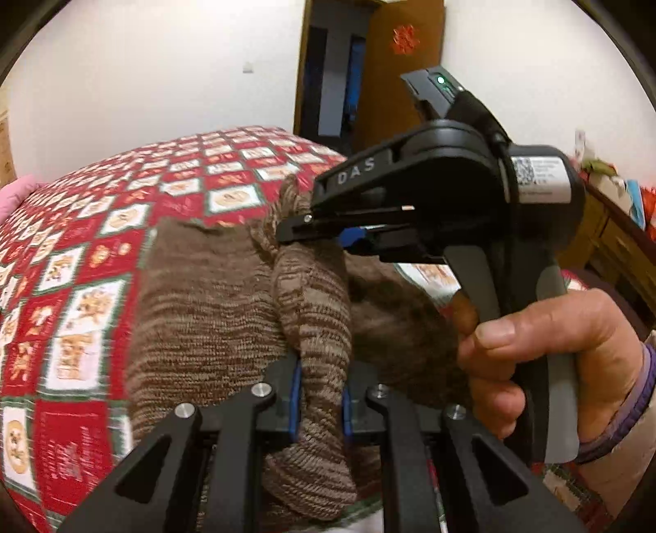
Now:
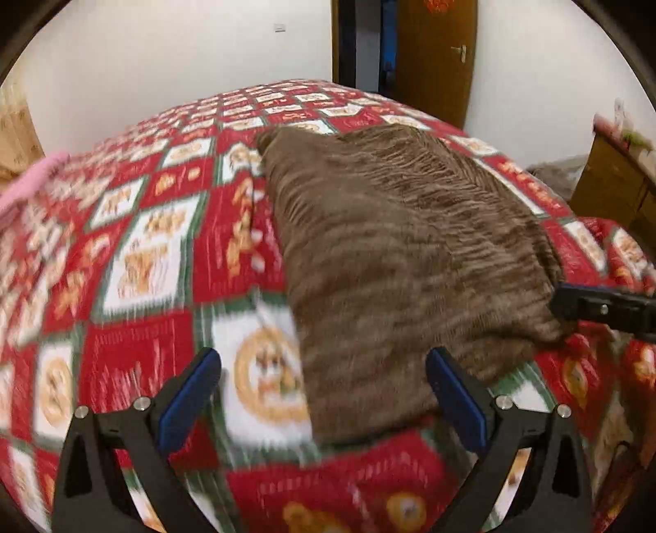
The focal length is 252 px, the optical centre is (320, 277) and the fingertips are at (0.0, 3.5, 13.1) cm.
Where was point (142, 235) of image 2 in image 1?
[76, 315]
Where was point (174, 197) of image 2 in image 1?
[104, 275]
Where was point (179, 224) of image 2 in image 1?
[105, 309]
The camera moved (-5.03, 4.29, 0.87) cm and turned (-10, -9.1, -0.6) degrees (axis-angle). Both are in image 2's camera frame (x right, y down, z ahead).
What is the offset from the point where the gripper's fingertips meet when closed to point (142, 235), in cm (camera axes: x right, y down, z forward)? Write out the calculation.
Same point in image 1: (76, 315)
Lens distortion: too large to triangulate
Depth by eye ≈ 18.2 cm
Right of the camera ≈ -15.9 cm
Down from the camera ≈ -3.7 cm
Offset = (right, down, depth) − fingertips = (-15.9, -3.7, 18.2) − (0.0, 3.5, 13.1) = (-15.9, -7.2, 5.1) cm
Is that point where the fingertips would close? no
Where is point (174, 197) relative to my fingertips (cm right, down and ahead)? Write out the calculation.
Same point in image 1: (104, 275)
Lens distortion: too large to triangulate
Depth by eye ≈ 22.2 cm
Right of the camera ≈ -15.3 cm
Down from the camera ≈ -8.4 cm
Offset = (right, down, depth) − fingertips = (-15.3, -8.4, 22.2) − (0.0, 3.5, 13.1) = (-15.3, -11.9, 9.1) cm
Is that point where the fingertips would close? no
